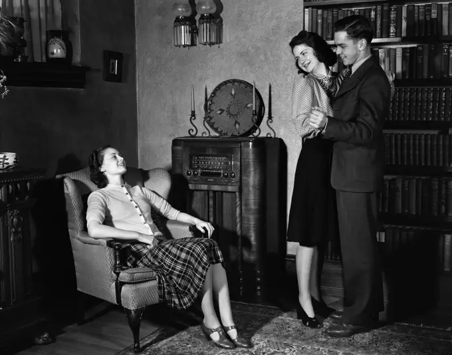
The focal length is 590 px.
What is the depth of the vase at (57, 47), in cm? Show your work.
Edge pixels: (59, 29), (59, 62)
True size ≈ 20.9 cm
Size in pixels = 62 − 29 = 33 px
Distance = focal length × true size ÷ size in pixels = 590 × 20.9 ÷ 33 = 373.7 cm
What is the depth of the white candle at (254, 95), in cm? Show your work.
Edge pixels: (254, 81), (254, 114)
True size ≈ 23.4 cm
Size in pixels = 114 − 81 = 33 px
Distance = focal length × true size ÷ size in pixels = 590 × 23.4 ÷ 33 = 418.4 cm
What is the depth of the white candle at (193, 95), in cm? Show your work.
Edge pixels: (192, 84), (193, 111)
True size ≈ 20.5 cm
Size in pixels = √((193 − 192)² + (111 − 84)²) = 27 px
Distance = focal length × true size ÷ size in pixels = 590 × 20.5 ÷ 27 = 448.0 cm
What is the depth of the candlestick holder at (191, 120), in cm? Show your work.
Edge pixels: (192, 110), (192, 136)
True size ≈ 20.6 cm
Size in pixels = 136 − 110 = 26 px
Distance = focal length × true size ÷ size in pixels = 590 × 20.6 ÷ 26 = 467.5 cm
